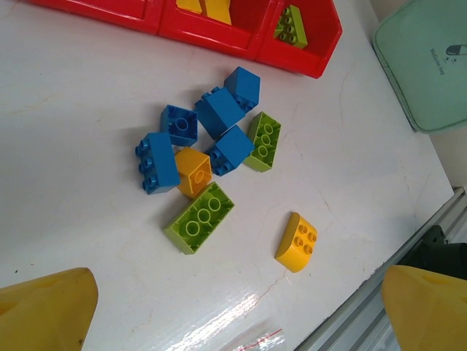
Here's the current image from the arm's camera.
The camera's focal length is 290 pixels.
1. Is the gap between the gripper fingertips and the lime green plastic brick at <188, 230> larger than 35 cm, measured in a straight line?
Nope.
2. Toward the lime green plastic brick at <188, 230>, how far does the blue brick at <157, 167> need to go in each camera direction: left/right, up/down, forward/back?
Right by 2.2 cm / down by 5.6 cm / forward by 1.9 cm.
